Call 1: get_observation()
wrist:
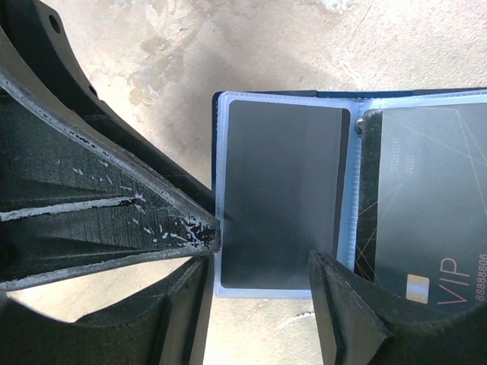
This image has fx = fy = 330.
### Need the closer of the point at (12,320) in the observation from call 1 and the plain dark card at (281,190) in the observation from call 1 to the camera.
point at (12,320) in the observation from call 1

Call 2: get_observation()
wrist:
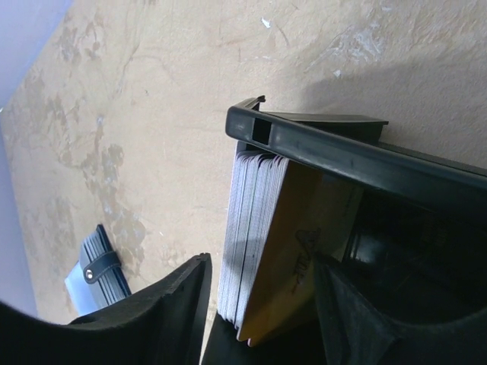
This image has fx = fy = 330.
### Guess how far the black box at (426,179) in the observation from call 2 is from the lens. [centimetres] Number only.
6.8

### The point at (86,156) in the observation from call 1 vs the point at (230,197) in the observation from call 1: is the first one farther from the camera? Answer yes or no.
no

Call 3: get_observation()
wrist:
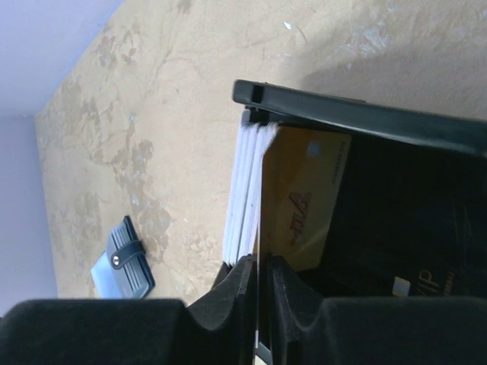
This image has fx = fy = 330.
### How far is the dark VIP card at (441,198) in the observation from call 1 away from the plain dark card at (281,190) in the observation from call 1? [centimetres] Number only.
6.6

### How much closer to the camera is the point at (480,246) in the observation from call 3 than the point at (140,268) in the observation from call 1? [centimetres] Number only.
11.8

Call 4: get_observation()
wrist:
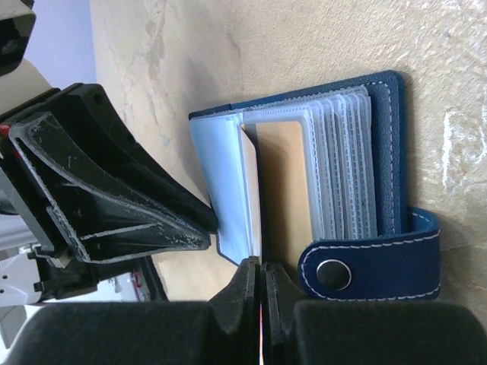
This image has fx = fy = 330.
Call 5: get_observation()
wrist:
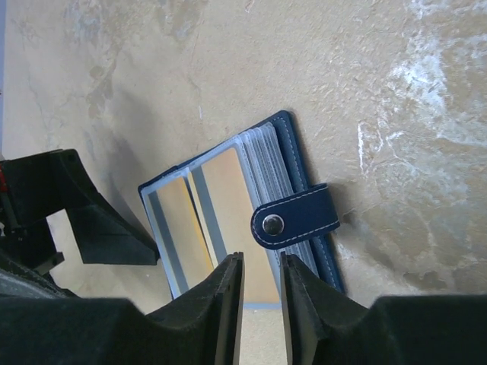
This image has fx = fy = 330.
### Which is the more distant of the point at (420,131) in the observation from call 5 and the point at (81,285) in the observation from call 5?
point at (81,285) in the observation from call 5

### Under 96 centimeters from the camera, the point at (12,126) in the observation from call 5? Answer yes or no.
yes

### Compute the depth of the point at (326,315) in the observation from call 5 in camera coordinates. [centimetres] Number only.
7.3

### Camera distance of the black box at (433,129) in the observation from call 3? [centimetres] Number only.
8.3

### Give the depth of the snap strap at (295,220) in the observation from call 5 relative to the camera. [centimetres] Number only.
14.9

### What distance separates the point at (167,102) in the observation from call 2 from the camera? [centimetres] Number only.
27.6

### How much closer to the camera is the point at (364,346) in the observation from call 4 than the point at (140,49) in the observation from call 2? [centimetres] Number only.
26.4

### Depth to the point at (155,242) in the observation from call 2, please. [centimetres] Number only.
32.6

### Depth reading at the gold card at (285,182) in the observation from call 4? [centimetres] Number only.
13.1

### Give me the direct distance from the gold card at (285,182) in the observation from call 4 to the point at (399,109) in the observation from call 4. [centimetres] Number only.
5.2

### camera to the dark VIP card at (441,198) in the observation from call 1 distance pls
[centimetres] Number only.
12.2

